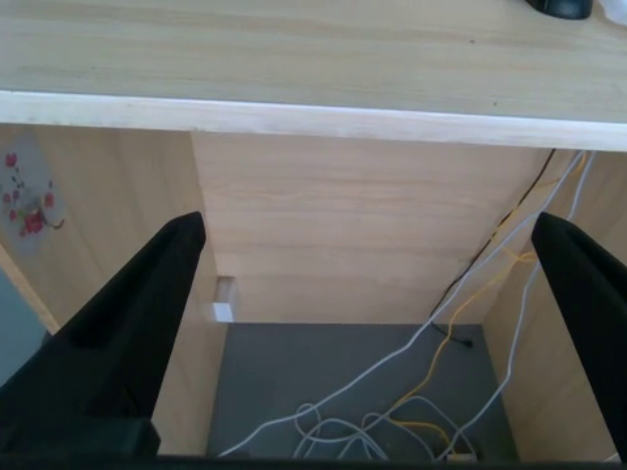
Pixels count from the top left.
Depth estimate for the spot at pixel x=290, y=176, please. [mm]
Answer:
824 millimeters.
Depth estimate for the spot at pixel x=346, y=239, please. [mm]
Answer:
952 millimeters.
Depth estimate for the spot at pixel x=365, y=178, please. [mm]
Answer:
829 millimeters.
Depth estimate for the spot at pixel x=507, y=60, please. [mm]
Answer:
298 millimeters.
